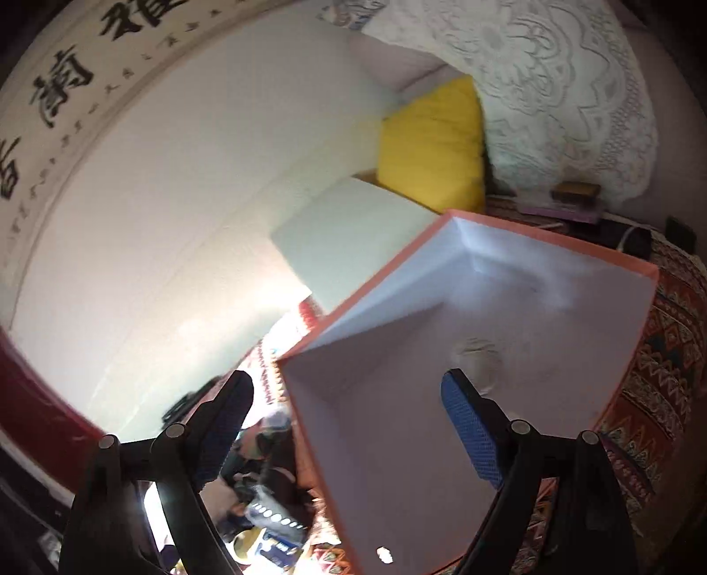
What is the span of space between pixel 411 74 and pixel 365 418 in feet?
2.653

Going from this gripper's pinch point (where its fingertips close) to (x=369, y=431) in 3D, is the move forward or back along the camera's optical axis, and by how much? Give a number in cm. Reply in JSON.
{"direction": "forward", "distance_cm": 20.5}

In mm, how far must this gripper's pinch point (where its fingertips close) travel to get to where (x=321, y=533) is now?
253

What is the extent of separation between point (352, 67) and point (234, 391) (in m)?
0.941

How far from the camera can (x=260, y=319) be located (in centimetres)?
81.9

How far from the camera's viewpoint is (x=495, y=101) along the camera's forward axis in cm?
37.8

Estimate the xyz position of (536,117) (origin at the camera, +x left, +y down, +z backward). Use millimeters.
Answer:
(-358, -343, -323)

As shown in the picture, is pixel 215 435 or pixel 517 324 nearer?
pixel 215 435

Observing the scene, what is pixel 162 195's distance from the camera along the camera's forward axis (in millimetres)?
585

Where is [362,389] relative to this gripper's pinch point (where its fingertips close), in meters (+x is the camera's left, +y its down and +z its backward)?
(-0.024, 0.100, -0.269)

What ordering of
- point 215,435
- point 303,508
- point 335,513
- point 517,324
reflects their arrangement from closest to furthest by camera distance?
point 215,435 → point 335,513 → point 303,508 → point 517,324

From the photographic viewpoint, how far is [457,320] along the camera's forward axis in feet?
1.253

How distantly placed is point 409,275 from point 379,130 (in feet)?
2.074

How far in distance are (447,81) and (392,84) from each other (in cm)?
21.9

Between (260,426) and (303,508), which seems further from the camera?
(260,426)

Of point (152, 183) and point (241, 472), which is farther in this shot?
point (152, 183)

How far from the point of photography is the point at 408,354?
15.62 inches

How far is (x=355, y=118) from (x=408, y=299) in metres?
0.646

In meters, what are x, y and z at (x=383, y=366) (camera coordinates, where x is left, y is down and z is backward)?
(-0.059, 0.103, -0.410)

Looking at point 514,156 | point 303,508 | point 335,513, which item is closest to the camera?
point 335,513

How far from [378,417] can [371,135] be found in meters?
0.791

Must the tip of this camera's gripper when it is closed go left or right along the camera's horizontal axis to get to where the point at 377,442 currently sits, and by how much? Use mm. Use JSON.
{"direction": "right", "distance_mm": 40}

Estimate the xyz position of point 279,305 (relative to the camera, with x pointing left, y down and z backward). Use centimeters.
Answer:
(20.5, 1.8, -82.8)

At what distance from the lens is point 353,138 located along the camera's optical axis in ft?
2.388

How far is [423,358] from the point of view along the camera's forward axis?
375mm

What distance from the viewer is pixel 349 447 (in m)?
0.328

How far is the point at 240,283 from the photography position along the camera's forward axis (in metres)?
0.760
